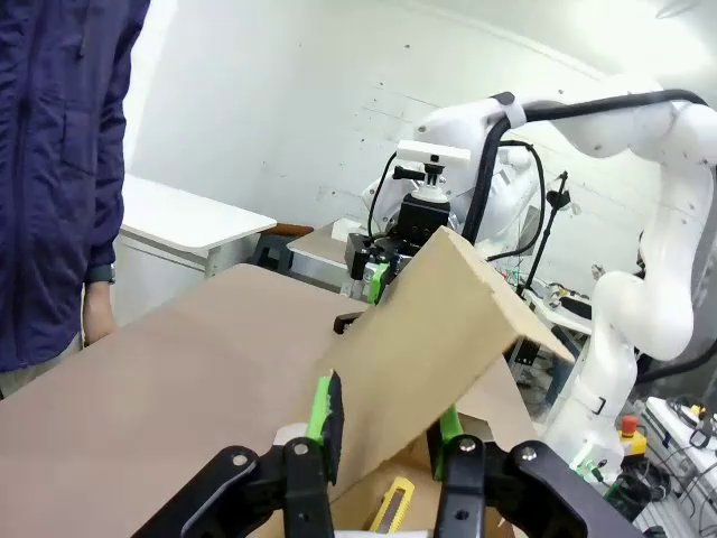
Q: quick check: pixel x=573, y=331 or pixel x=33, y=228 closer to cam?
A: Pixel x=33, y=228
Q: delta depth pixel x=273, y=109 vs pixel x=99, y=96? Measure in cm.
A: Approximately 255.5 centimeters
Q: Give the depth of the knife at pixel x=393, y=504 relative to the camera. Measure in cm.
A: Approximately 33.3 centimeters
Q: What's the z-distance of pixel x=87, y=249 from the camera? Measure in cm.
A: Approximately 39.9 centimeters
Q: Depth reading at pixel x=267, y=191? Measure in cm.
A: Approximately 325.3 centimeters
Q: So is pixel x=45, y=223 further from the camera than 18 centimeters, would you say? Yes or no?
A: Yes
